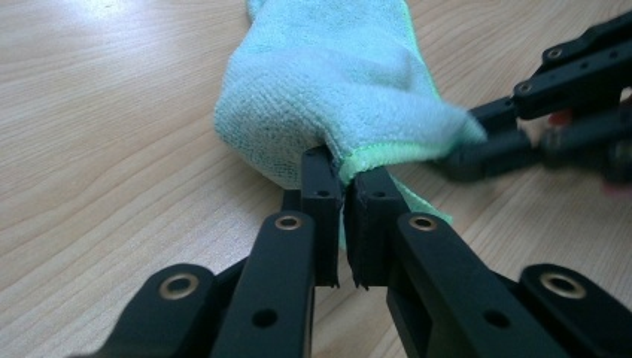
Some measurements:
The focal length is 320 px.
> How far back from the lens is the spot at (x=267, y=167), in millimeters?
It's 135 mm away.
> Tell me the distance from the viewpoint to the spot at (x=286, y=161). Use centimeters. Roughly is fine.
Roughly 13 cm.
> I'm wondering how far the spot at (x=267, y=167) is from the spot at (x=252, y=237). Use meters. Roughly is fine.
That's roughly 0.03 m.
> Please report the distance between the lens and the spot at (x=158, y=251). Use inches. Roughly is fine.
5 in.
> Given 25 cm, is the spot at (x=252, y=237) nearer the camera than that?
yes
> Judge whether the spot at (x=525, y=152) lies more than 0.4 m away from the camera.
no
